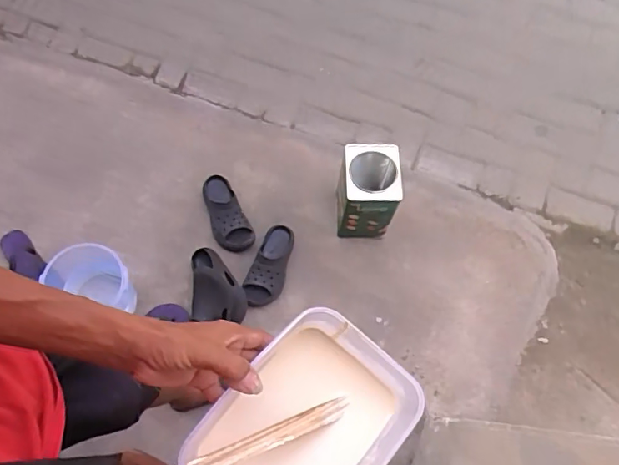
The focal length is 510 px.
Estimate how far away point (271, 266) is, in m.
1.407
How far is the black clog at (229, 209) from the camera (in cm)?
149.1
